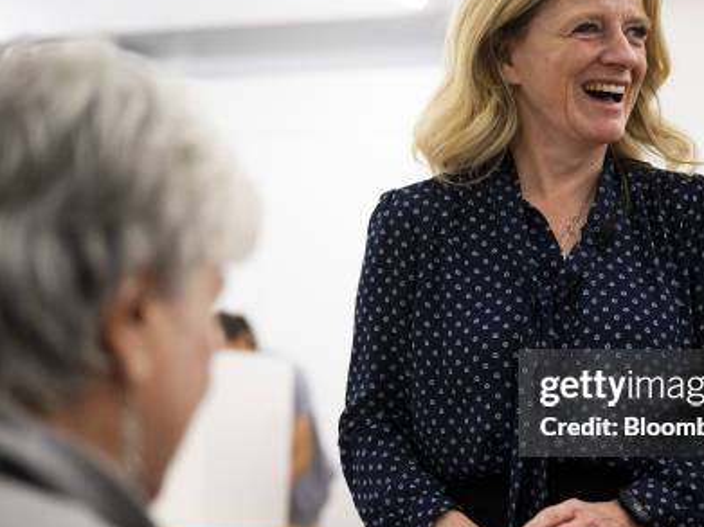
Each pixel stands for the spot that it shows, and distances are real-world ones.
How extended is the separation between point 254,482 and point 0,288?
3.56 meters

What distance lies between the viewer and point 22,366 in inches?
31.7

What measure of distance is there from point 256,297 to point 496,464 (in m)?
2.57

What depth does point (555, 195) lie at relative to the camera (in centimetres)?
198

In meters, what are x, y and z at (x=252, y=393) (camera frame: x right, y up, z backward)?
(-0.30, -0.40, -4.30)

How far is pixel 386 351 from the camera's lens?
1.94 m

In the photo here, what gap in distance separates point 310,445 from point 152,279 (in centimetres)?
350

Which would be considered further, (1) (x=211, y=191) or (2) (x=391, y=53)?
(2) (x=391, y=53)

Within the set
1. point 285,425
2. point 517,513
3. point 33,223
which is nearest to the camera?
point 33,223

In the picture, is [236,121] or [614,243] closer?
[614,243]

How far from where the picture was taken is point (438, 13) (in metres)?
4.30

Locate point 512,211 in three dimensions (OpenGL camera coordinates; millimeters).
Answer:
(224, 73, -1948)

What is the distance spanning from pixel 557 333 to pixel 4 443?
3.94ft

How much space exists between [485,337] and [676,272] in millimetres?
277

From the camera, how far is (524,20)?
2001 mm

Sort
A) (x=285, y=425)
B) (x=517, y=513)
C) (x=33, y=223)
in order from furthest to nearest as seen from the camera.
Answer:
(x=285, y=425)
(x=517, y=513)
(x=33, y=223)

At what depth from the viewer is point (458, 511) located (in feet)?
6.00

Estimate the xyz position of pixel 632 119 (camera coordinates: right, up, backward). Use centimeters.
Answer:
(42, 21, -207)

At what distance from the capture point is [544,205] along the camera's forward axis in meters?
1.97

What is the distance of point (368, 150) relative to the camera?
4296 millimetres

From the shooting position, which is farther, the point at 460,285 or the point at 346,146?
the point at 346,146

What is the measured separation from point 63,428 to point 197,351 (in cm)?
12

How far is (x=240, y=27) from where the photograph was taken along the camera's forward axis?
14.5 ft
